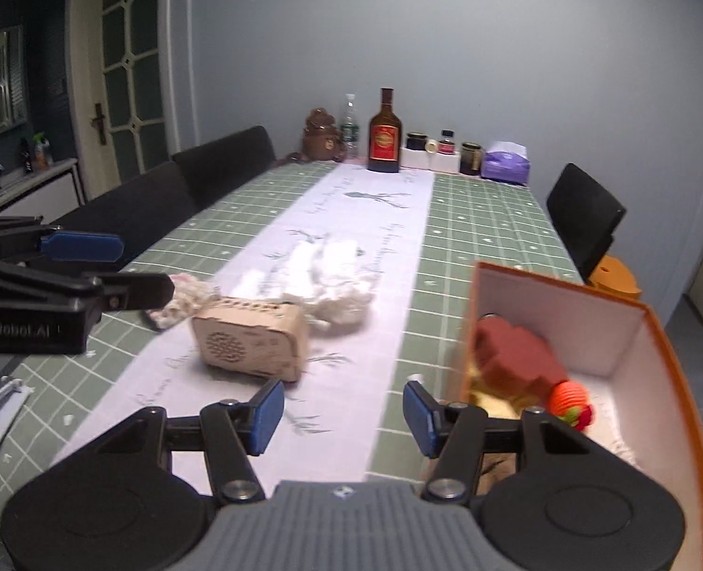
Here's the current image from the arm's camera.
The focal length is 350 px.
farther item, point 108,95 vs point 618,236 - point 108,95
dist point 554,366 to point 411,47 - 103.5 centimetres
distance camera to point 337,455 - 28.3 centimetres
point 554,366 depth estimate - 31.2 centimetres
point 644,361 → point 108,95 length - 223.4 centimetres
